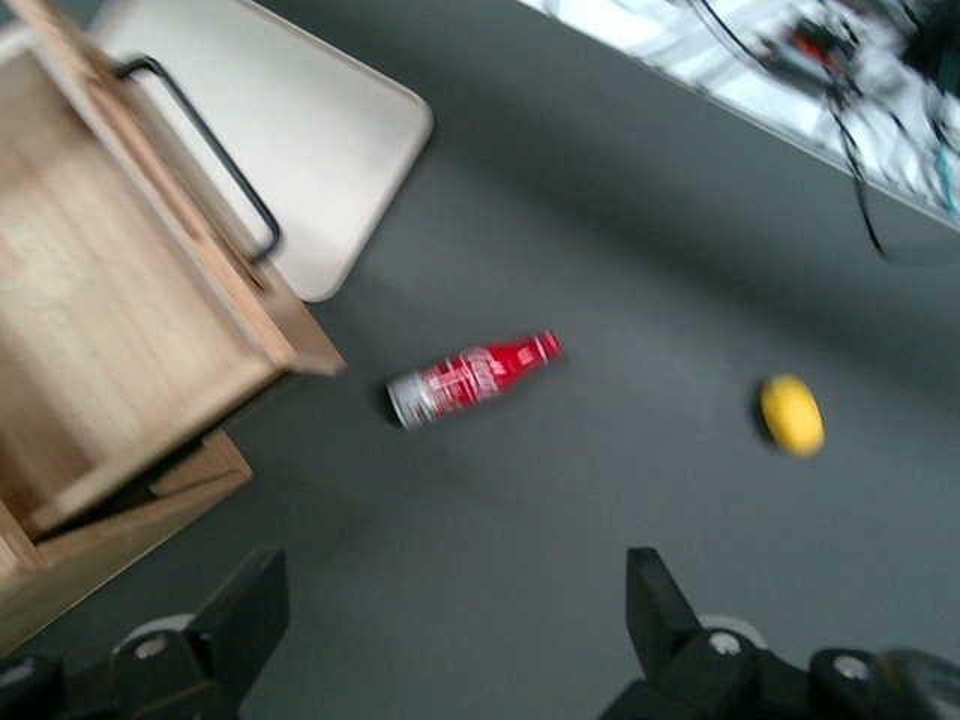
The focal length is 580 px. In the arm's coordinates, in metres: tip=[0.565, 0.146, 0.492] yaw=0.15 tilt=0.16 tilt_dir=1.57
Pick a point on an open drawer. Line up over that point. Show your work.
Open drawer: pixel (105, 300)
Spot straight below the gripper: (471, 419)
Gap right in the image ≈ -0.253 m
Gap up in the image ≈ 0.106 m
Image right, in the arm's axes = (cos(yaw), sin(yaw)) = (cos(0.15), sin(0.15)) = (0.989, 0.149)
Image up, in the arm's axes = (-sin(yaw), cos(yaw)) = (-0.149, 0.989)
Move = gap right · image right + gap up · image up = -0.253 · (0.989, 0.149) + 0.106 · (-0.149, 0.989) = (-0.266, 0.067) m
New position = tip + move = (0.565, 0.146) + (-0.266, 0.067) = (0.299, 0.213) m
Length of the move = √((-0.266)² + 0.067²) = 0.274 m
Lined up already (within 0.02 m)? 0.274 ≥ 0.02, so no
